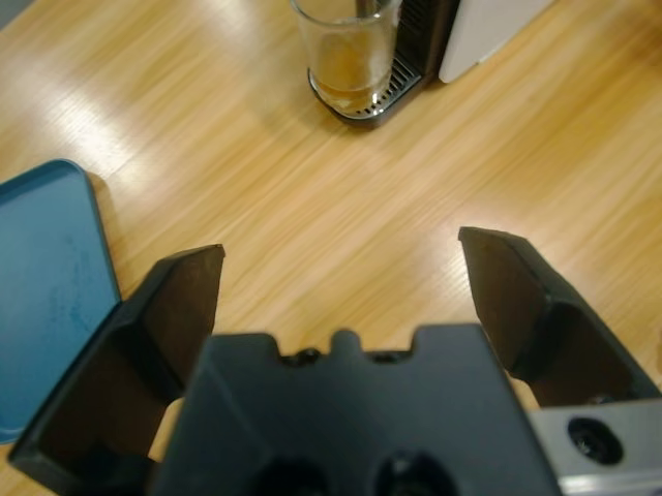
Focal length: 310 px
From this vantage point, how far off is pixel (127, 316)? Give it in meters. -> Approximately 0.072 m.
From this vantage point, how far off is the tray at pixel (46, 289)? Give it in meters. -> Approximately 0.284 m.
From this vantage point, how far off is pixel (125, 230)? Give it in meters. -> Approximately 0.287 m.
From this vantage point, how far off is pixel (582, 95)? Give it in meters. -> Approximately 0.272 m.
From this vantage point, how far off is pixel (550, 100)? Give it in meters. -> Approximately 0.274 m.
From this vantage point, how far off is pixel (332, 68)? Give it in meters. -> Approximately 0.217 m.
